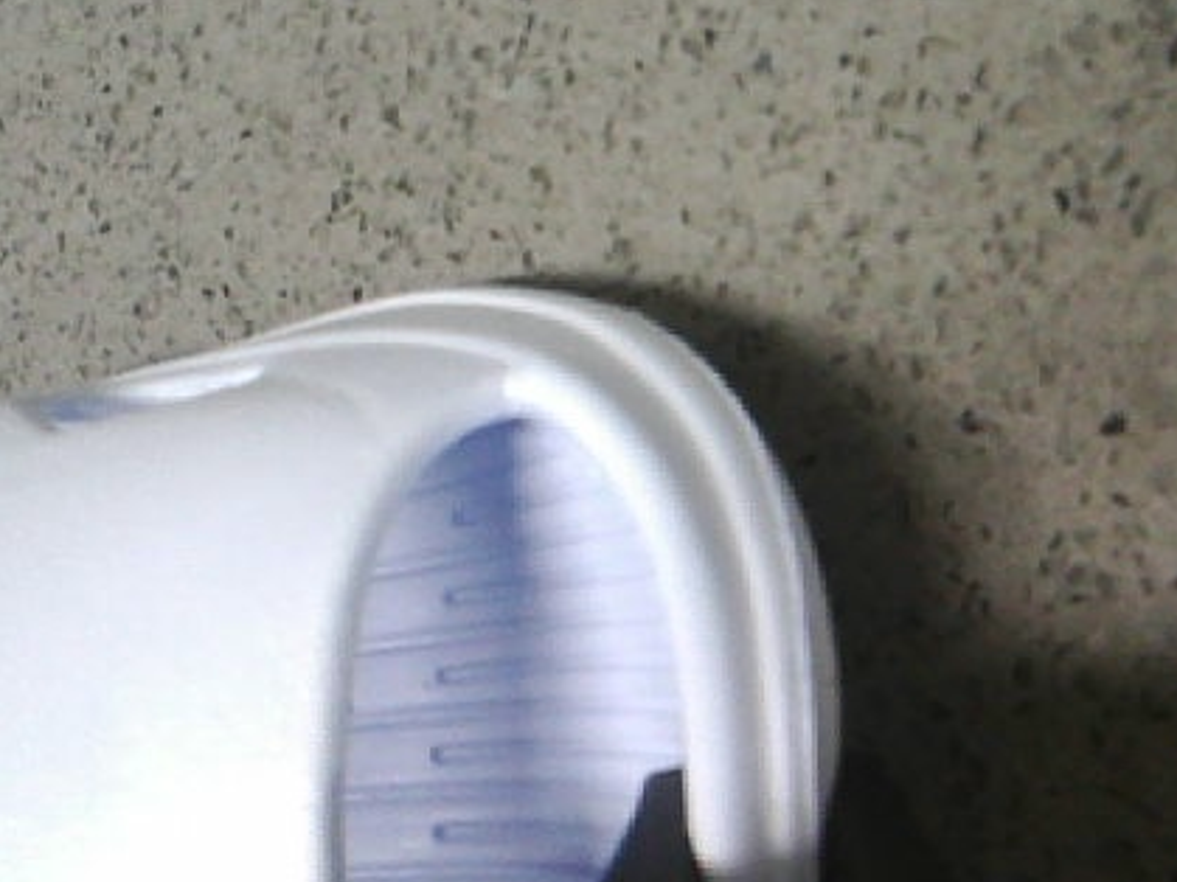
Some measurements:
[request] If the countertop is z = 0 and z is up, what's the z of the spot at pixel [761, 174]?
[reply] 0.0 cm
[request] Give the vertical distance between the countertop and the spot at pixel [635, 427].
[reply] 2.9 cm
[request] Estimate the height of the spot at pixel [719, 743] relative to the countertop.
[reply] 3.9 cm
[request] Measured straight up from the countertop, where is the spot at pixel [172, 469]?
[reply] 3.1 cm
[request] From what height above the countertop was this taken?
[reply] 12.6 cm
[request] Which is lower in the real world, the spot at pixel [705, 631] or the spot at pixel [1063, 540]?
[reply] the spot at pixel [1063, 540]
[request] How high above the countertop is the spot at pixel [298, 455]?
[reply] 2.8 cm
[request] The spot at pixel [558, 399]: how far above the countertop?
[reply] 2.7 cm
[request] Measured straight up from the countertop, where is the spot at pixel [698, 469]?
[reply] 2.9 cm
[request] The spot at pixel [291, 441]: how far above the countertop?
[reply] 2.8 cm
